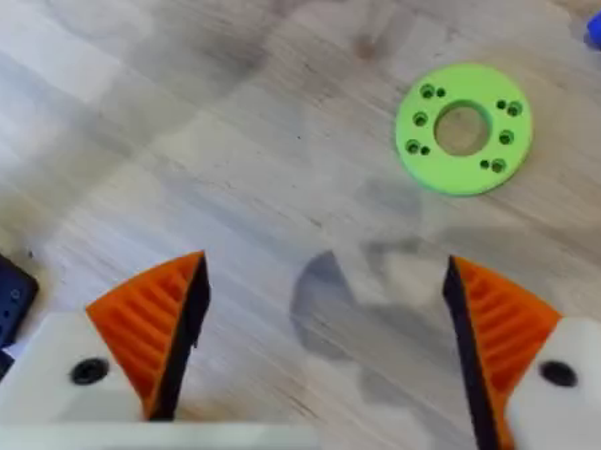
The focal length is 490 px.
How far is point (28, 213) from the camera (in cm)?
42.0
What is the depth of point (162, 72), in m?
0.39
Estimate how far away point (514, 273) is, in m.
0.34
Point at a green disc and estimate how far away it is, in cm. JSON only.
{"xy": [463, 129], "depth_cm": 34.5}
